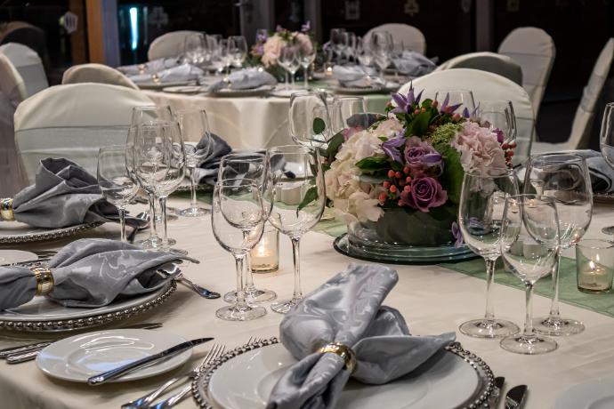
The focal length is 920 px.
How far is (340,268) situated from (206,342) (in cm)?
41

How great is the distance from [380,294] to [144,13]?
7188 millimetres

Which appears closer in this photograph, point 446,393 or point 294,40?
point 446,393

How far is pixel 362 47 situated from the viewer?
16.2 feet

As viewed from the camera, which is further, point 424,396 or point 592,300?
point 592,300

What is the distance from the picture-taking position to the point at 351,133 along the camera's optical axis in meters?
1.74

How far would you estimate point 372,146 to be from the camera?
1.60m

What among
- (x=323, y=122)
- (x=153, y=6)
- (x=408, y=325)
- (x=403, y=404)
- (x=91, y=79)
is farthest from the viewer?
(x=153, y=6)

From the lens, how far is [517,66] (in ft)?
14.1

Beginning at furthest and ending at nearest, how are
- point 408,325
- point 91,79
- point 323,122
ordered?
1. point 91,79
2. point 323,122
3. point 408,325

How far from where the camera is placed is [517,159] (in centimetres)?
287

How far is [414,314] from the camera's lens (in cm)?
138

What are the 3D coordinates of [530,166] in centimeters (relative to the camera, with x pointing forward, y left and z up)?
(144, -35, 6)

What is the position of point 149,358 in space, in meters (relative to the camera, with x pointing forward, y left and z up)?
(1.17, 0.20, -0.20)

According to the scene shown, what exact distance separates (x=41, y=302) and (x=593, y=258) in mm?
871

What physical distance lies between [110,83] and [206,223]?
255cm

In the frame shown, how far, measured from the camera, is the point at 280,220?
4.57 feet

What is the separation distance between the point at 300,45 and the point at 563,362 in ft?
12.2

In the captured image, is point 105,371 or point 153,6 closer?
point 105,371

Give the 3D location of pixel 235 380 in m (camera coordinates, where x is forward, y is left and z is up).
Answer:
(1.07, 0.08, -0.20)

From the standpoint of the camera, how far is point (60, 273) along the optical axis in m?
1.41

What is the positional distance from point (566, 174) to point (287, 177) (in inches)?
16.0

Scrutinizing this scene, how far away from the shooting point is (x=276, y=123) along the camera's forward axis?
419 centimetres
